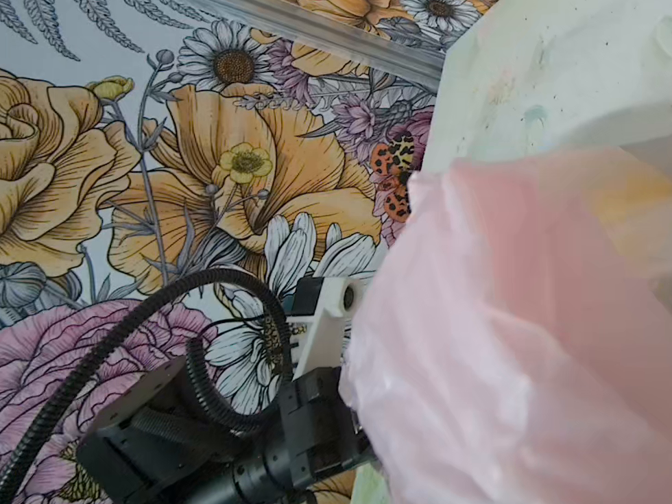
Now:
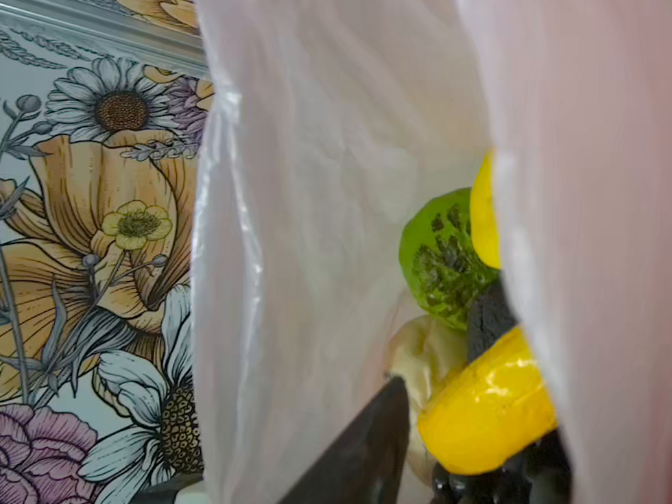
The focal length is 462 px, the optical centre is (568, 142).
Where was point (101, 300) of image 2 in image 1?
[219, 222]
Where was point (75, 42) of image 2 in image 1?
[199, 6]
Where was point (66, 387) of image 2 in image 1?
[195, 289]
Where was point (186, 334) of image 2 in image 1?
[284, 257]
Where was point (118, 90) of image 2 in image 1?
[231, 48]
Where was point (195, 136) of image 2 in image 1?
[290, 91]
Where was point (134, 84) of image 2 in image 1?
[243, 44]
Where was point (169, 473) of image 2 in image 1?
[270, 368]
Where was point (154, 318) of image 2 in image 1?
[259, 241]
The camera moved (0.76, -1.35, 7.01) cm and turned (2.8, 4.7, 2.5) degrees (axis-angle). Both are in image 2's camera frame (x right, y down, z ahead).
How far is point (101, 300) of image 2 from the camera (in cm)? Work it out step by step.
Match in image 1: (219, 222)
Lens distortion: small, but non-square pixels can throw off triangulation
Depth ~ 56.8 cm
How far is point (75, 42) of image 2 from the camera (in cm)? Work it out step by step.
Match in image 1: (199, 6)
Lens distortion: small, but non-square pixels can throw off triangulation
Depth ~ 60.1 cm
